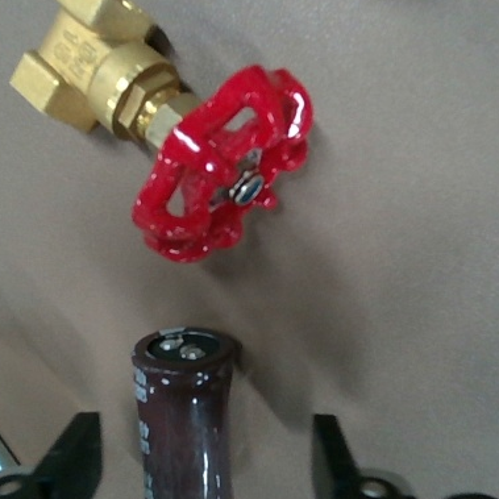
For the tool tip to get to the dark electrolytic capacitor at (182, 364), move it five millimetres left, thirty-six millimetres up and twenty millimetres back.
